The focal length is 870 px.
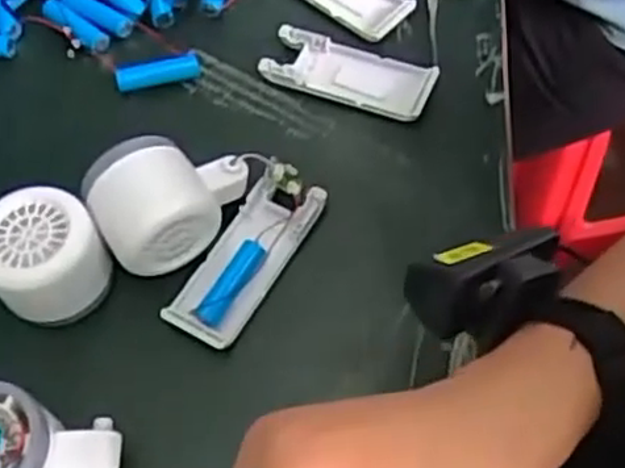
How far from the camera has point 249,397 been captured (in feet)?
1.438

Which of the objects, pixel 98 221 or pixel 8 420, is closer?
pixel 8 420

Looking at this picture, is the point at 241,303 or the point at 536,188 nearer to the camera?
the point at 241,303

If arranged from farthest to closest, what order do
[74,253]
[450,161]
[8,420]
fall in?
[450,161] > [74,253] > [8,420]

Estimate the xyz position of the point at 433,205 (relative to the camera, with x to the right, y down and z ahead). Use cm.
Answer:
(6.9, -1.6, 48.7)

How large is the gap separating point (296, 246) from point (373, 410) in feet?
0.666

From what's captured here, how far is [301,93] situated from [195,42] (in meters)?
0.082

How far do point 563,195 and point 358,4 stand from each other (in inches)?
25.14

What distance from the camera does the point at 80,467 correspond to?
15.80 inches

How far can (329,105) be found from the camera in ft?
1.722

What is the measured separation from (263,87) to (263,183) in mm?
81

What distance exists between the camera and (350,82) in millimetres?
528

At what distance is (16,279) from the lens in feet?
1.416

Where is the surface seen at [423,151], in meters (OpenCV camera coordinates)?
(0.066, -0.049, 0.507)

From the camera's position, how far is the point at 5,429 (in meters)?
0.397

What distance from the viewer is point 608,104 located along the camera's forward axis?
2.610 feet

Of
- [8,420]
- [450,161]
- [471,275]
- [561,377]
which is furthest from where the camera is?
[450,161]

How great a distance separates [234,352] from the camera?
1.476 feet

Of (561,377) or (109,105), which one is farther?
(109,105)

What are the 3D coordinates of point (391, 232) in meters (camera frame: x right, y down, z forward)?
(0.044, -0.001, 0.482)

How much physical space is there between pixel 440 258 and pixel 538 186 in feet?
2.613

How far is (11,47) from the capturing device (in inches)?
22.03
